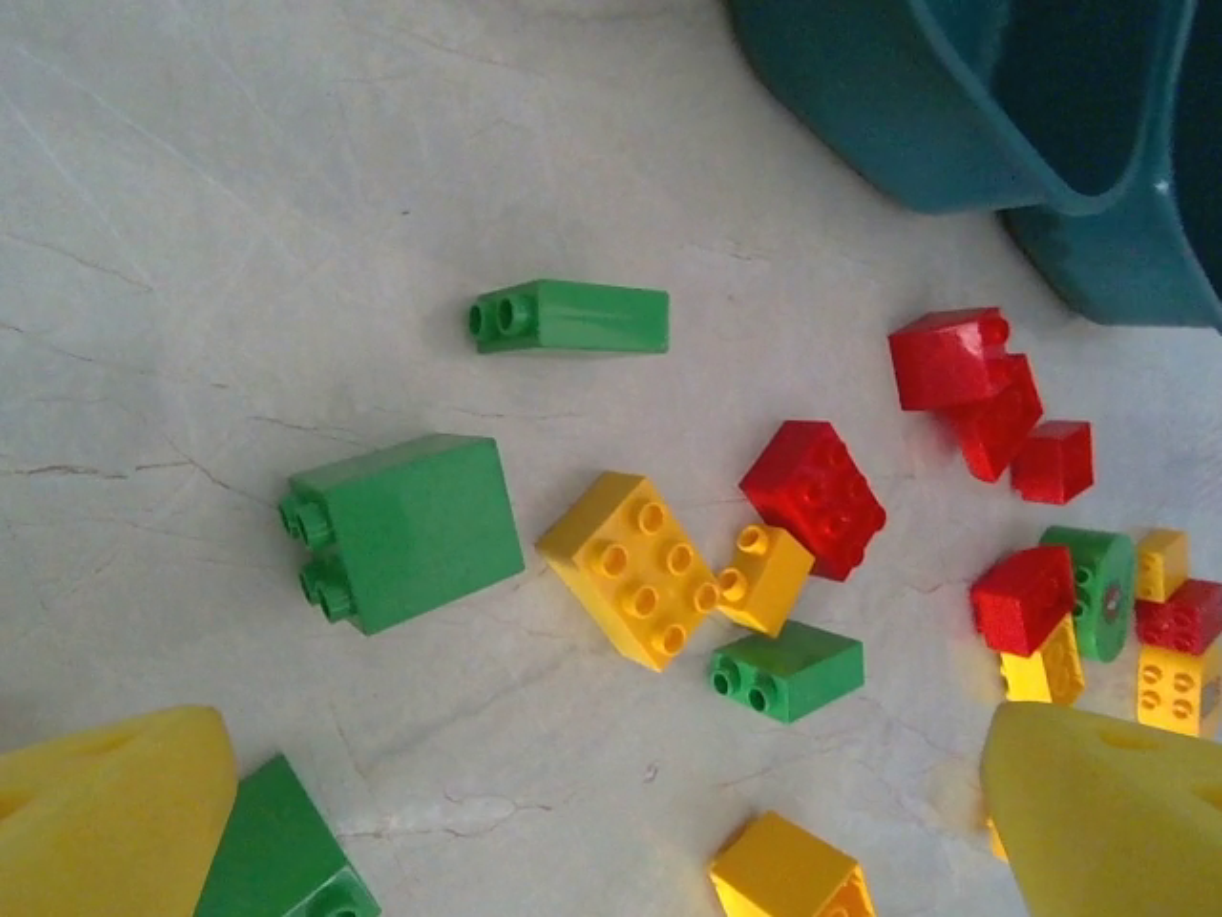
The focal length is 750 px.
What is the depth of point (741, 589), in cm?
23.9
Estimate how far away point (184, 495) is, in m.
0.158
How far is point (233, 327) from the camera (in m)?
0.161
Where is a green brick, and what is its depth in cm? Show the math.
Position in the image: (541, 314)
Edges: (568, 281), (568, 350)
Size in pixels = 350 - 281 = 69 px
Actual size ~ 1.6 cm
Depth = focal length * actual size / size in pixels = 750 * 1.6 / 69 = 17.4 cm
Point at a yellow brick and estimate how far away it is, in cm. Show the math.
Position in the image: (617, 549)
Edges: (580, 499), (689, 634)
Size in pixels = sqrt((689 - 580)**2 + (634 - 499)**2) = 174 px
Actual size ~ 4.9 cm
Depth = focal length * actual size / size in pixels = 750 * 4.9 / 174 = 21.1 cm
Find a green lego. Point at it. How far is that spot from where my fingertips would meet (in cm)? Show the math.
Where the fingertips would meet: at (606, 744), depth ~ 9.3 cm
Green lego: at (795, 673), depth ~ 22.7 cm
Forward = object depth - fingertip depth = 22.7 - 9.3 = 13.4 cm
Right of the fingertips ~ 5.9 cm
Down from the fingertips ~ 2.9 cm
Straight-line distance = sqrt(forward**2 + right**2 + down**2) = sqrt(13.4**2 + 5.9**2 + 2.9**2) = 14.9 cm
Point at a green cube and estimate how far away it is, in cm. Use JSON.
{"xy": [281, 864], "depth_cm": 15.2}
